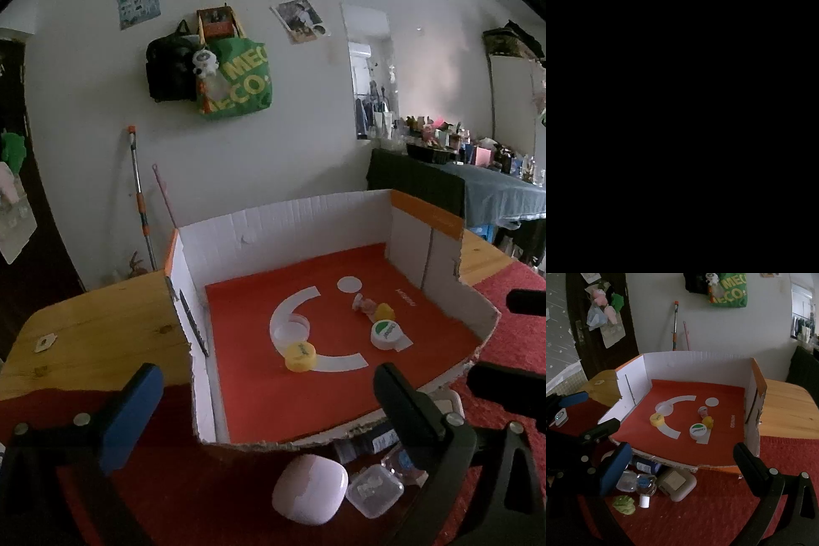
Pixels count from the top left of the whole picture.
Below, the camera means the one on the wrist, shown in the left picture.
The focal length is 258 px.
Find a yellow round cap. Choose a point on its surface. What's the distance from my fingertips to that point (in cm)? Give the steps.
Where the fingertips would meet: at (267, 358), depth ≈ 13.1 cm
Yellow round cap: at (301, 356), depth ≈ 22.7 cm
Forward = object depth - fingertip depth = 22.7 - 13.1 = 9.6 cm
Right of the fingertips ≈ 3.1 cm
Down from the fingertips ≈ 2.5 cm
Total distance = √(forward² + right² + down²) = √(9.6² + 3.1² + 2.5²) = 10.4 cm
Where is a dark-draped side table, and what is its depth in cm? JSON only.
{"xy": [414, 180], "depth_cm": 91.6}
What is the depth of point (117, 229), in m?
1.214
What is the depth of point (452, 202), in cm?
73.2
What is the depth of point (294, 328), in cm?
27.5
